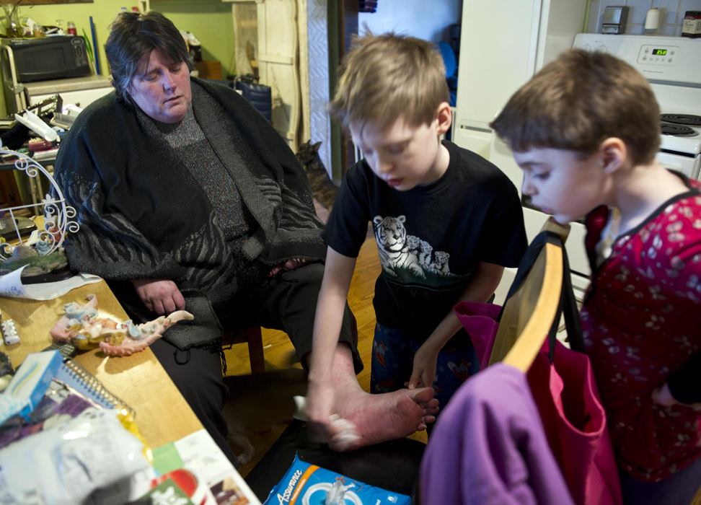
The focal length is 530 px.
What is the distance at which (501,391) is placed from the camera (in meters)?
0.46

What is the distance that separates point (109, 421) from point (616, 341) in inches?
26.9

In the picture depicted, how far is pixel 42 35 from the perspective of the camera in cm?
326

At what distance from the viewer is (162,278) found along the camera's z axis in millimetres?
1421

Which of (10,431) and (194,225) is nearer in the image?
(10,431)

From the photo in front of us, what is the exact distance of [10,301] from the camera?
3.72ft

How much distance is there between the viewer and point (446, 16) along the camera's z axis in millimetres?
4418

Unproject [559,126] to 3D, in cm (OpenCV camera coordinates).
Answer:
(25, -15, 62)

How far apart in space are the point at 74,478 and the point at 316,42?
3338mm

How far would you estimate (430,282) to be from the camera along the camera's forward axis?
1054mm

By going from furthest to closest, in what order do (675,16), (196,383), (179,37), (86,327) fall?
(675,16)
(179,37)
(196,383)
(86,327)

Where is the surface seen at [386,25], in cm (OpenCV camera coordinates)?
(28, -175, 405)

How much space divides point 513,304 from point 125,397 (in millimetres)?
640

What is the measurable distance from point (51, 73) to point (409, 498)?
3.29 m

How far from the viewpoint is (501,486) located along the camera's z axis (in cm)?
45

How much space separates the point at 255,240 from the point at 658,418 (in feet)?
3.78

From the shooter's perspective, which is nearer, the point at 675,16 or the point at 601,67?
the point at 601,67

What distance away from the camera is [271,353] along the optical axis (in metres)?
2.13

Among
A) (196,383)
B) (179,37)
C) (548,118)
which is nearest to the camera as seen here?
(548,118)

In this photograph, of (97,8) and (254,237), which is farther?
(97,8)

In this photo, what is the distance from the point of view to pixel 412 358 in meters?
1.22

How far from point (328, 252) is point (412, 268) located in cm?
17

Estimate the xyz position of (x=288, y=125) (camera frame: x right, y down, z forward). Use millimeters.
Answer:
(-436, -890, 3674)
